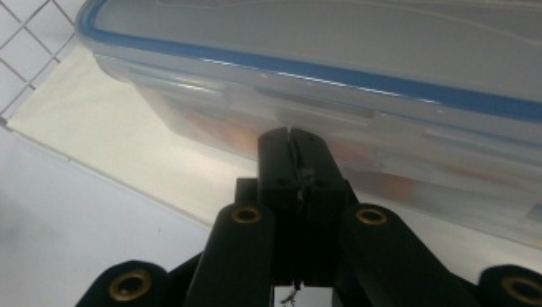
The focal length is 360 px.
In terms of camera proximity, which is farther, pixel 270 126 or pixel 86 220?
pixel 86 220

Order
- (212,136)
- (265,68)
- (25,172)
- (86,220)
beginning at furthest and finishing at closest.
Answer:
(25,172)
(86,220)
(212,136)
(265,68)

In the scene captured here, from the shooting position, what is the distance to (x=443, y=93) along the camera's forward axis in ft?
0.262

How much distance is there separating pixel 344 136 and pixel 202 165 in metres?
0.090

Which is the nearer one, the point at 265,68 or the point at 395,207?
the point at 265,68

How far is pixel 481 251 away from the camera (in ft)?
0.403

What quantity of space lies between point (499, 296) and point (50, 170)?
0.714 feet

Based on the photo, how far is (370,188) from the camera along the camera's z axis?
0.119m

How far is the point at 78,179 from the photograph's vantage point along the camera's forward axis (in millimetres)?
194

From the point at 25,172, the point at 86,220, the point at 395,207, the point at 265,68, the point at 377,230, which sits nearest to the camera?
the point at 377,230

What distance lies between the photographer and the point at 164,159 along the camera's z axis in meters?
0.171

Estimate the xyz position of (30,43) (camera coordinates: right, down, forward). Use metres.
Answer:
(-0.194, -0.089, 0.276)

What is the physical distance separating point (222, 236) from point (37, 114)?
0.651ft

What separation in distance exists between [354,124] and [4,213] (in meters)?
0.204

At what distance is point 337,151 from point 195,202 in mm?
80

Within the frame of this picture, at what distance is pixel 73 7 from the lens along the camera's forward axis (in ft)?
0.948

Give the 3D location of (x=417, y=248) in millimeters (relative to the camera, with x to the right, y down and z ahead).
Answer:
(26, 17, 66)

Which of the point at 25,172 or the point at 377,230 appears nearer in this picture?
the point at 377,230

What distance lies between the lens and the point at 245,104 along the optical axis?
0.094 metres

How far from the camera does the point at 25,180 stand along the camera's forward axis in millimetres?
201

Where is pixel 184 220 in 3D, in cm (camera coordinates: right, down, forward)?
(-4.1, 3.1, 16.6)

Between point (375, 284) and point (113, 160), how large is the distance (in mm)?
153

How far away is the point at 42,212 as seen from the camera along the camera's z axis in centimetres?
18.7
